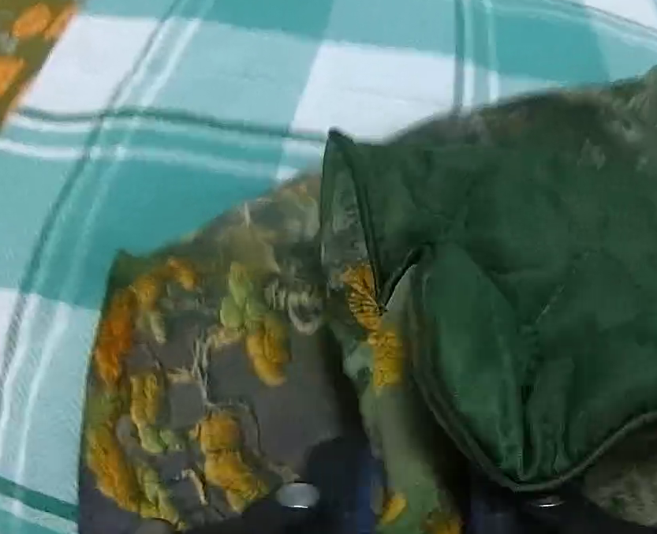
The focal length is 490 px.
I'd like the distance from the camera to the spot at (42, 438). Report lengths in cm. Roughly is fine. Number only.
15
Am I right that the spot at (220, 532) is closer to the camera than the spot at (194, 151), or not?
yes
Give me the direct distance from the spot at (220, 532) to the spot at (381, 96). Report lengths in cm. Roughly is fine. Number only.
20
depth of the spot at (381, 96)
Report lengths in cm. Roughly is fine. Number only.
22
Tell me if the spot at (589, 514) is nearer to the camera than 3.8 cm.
no
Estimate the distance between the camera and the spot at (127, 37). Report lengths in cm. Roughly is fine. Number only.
24
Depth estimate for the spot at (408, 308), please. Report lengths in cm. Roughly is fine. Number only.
11
